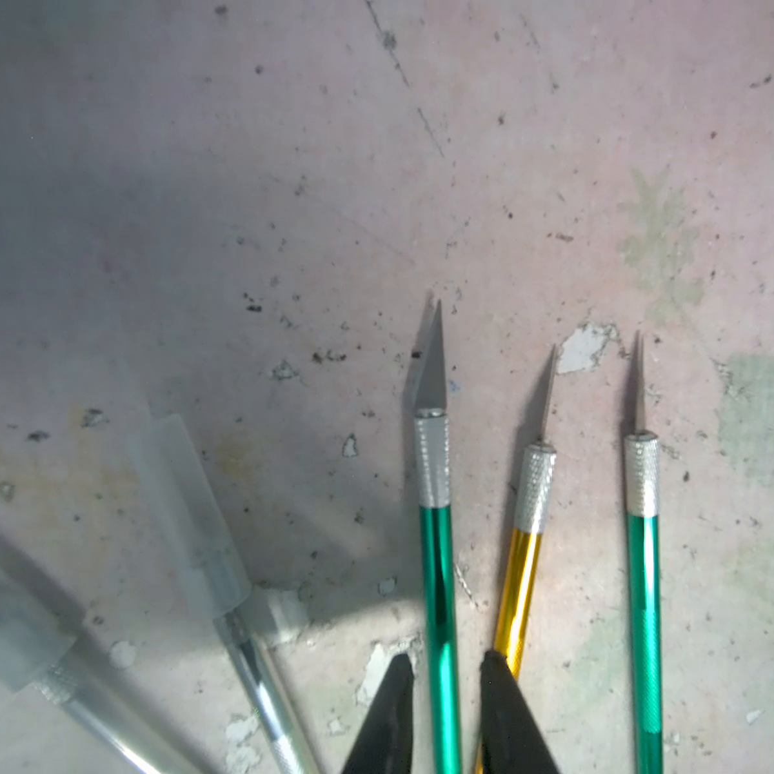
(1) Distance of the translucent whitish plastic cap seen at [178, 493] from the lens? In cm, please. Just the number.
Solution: 9.3
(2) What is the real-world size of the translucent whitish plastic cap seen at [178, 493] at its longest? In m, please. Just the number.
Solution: 0.043
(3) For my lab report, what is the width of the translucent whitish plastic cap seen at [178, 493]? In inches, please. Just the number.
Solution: 0.5
